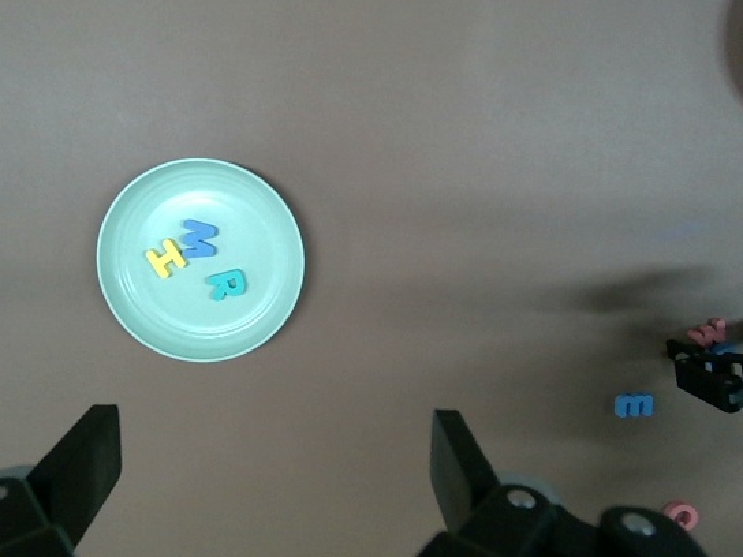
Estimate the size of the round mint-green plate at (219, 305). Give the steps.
True size ≈ 19.9 cm
Edge pixels: (97, 260), (303, 260)
Size in the image = 303 - 97 = 206 px
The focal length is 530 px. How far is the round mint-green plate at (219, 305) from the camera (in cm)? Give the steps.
Depth = focal length * true size / size in the image = 530 * 19.9 / 206 = 51.2 cm
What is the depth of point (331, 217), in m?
0.529
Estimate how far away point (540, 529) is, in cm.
9.6
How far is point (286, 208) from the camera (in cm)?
50.1
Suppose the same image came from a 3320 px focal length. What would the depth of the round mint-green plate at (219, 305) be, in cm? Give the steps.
Depth = focal length * true size / size in the image = 3320 * 19.9 / 206 = 320.7 cm
